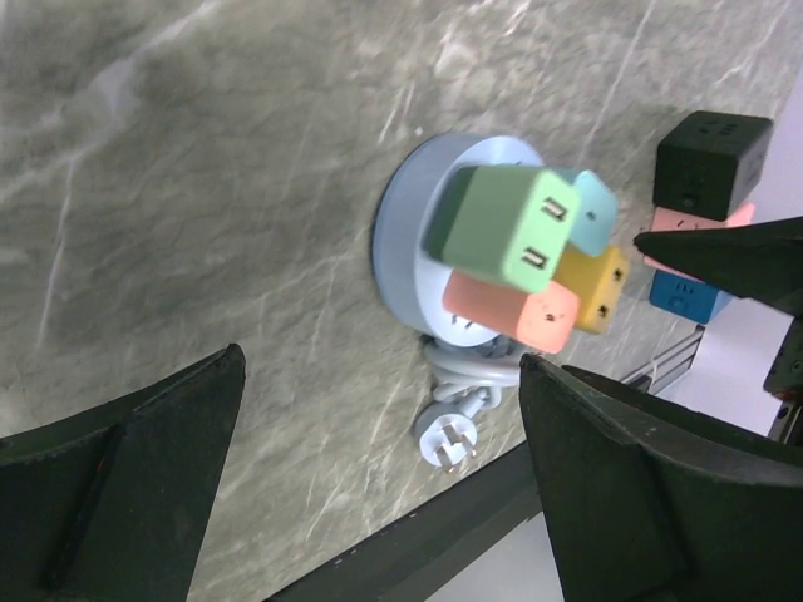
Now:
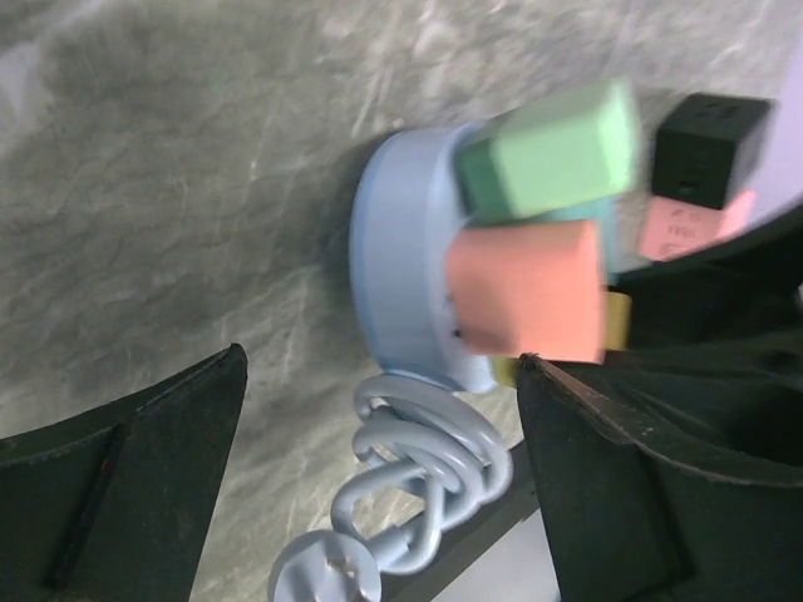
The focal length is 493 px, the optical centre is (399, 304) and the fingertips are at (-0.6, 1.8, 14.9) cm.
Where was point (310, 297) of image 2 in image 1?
[337, 284]
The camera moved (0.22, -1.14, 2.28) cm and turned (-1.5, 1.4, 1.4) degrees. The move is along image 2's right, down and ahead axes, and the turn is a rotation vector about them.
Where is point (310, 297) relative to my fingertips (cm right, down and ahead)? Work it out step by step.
Match in image 1: (337, 284)
Lens distortion: small
With the camera's turn undone = (337, 284) rotated by (1.5, -1.4, -1.4) degrees = (324, 273)
Disparity in y = 273 - 297 = -24 px
Pixels from centre = 273 - 304 = -31 px
Depth = (focal length * move down - pixels from centre * move ahead) / disparity = (493 * (-1.14) - (-31) * 2.28) / (-24) = (-562.02 - (-70.68)) / (-24) = -491.34 / (-24) = 20.5 cm
Right of the camera = (x - centre x) * depth / focal length = (310 - 399) * 20.5 / 493 = -3.7 cm
Down from the camera = (y - centre y) * depth / focal length = (297 - 304) * 20.5 / 493 = -0.3 cm
From the fingertips = (right, down, depth) - fingertips = (-3.7, -0.3, 20.5) - (-0.6, 1.8, 14.9) = (-3.1, -2.1, 5.6) cm
Would closing now pinch that exact spot? no
